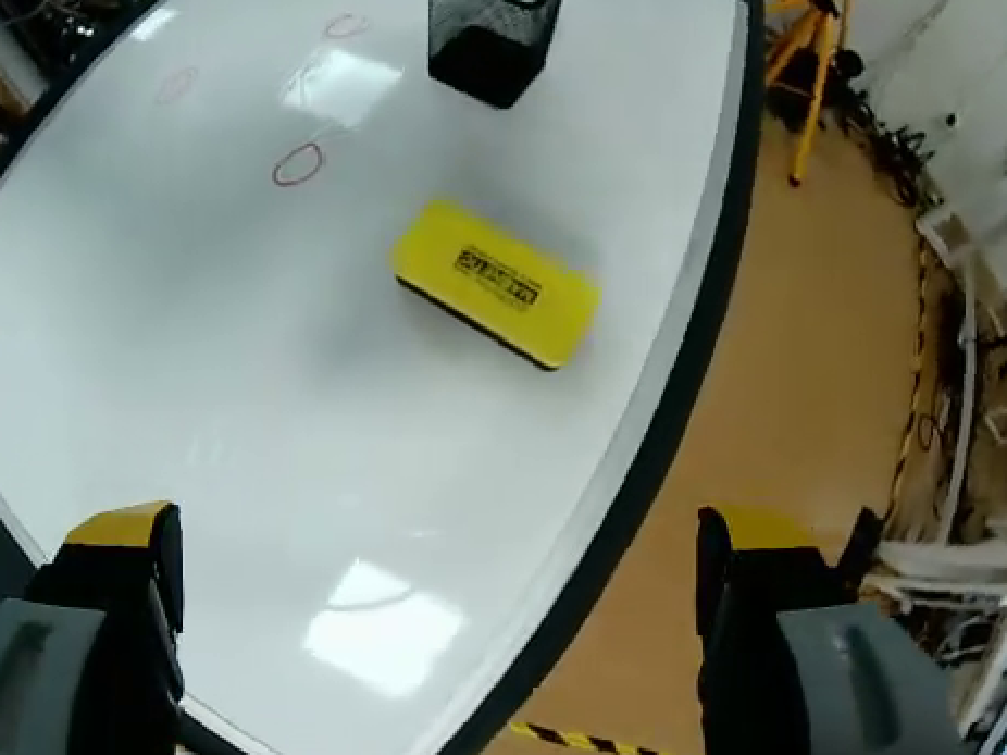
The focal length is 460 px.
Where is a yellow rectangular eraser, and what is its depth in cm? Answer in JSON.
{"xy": [479, 273], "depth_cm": 23.9}
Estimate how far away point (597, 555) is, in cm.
22.3
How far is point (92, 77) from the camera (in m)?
0.322
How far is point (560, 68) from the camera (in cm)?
32.0
